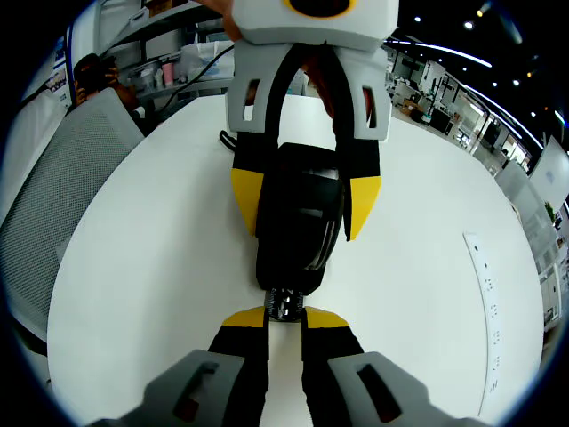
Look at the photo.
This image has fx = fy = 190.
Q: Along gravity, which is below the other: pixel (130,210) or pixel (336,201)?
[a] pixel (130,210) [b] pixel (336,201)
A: [a] pixel (130,210)
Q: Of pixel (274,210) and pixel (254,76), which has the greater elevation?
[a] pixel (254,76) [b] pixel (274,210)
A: [a] pixel (254,76)
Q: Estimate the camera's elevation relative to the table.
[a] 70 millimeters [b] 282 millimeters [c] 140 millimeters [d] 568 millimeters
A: [c] 140 millimeters
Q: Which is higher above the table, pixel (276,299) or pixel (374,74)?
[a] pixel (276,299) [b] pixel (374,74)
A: [b] pixel (374,74)
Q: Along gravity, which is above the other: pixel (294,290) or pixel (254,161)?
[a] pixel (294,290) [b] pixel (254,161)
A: [b] pixel (254,161)
